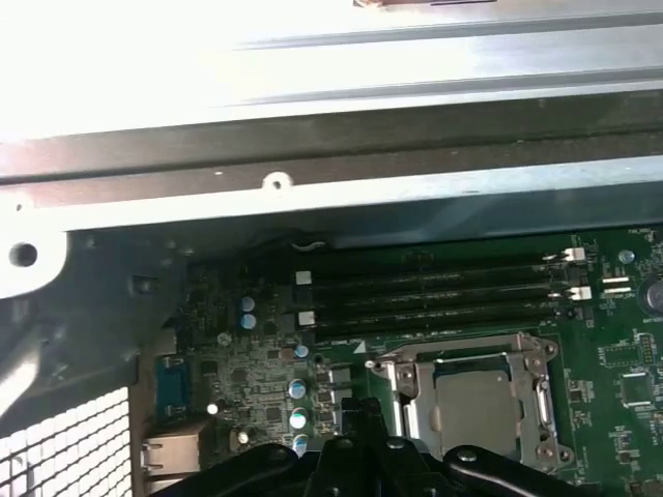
| viewer distance to the cpu near [476, 400] | 210mm |
| pixel [264, 379] to pixel [307, 161] depth separation | 139mm |
| the cover near [410, 400] depth | 214mm |
| distance pixel [56, 26] to the cpu near [476, 400] | 343mm |
| pixel [56, 26] distance from lens | 264mm |
| nearer of pixel [425, 353] and pixel [424, 128] | pixel [424, 128] |
